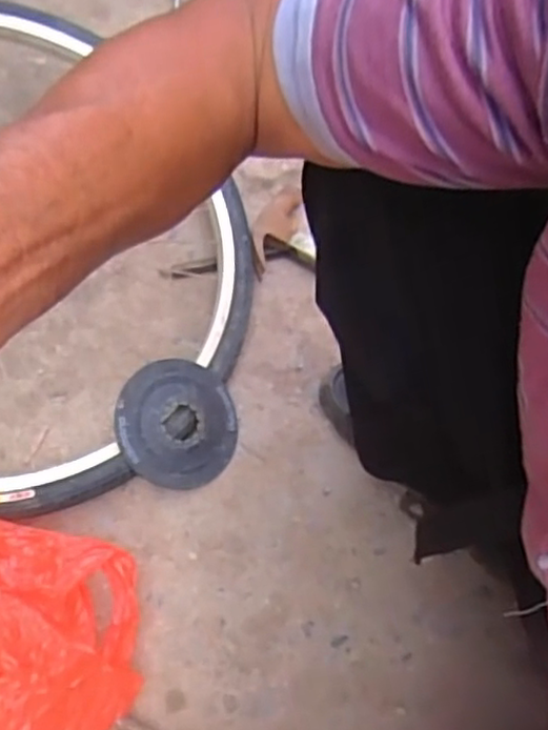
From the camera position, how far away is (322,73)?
317 millimetres

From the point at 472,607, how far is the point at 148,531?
32.1 cm

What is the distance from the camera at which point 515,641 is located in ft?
2.184

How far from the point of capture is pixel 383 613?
0.668 m

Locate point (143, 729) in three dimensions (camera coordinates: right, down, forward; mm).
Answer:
(-115, 321, 571)

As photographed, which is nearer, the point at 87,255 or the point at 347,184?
the point at 87,255

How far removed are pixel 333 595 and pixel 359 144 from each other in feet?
1.547

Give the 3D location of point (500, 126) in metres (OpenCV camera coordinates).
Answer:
(0.083, -0.089, 0.291)

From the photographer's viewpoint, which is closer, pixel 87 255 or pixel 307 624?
pixel 87 255

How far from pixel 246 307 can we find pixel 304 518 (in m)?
0.246

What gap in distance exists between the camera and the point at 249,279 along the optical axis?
807mm

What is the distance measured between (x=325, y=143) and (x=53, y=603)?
0.432 meters

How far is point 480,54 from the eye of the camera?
277mm

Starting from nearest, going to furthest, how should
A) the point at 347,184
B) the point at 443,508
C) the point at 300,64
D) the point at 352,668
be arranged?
1. the point at 300,64
2. the point at 347,184
3. the point at 443,508
4. the point at 352,668

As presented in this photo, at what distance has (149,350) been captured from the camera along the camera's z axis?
768mm

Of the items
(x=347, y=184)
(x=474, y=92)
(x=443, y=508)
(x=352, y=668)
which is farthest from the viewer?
(x=352, y=668)

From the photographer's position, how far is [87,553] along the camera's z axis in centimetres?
58.5

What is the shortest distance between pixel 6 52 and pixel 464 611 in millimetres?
893

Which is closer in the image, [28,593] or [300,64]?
[300,64]

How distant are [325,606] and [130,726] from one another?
0.212 meters

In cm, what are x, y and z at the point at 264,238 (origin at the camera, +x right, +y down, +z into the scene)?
(-1.8, -14.4, 83.6)

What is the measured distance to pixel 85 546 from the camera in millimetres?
590

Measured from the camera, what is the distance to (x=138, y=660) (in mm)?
604
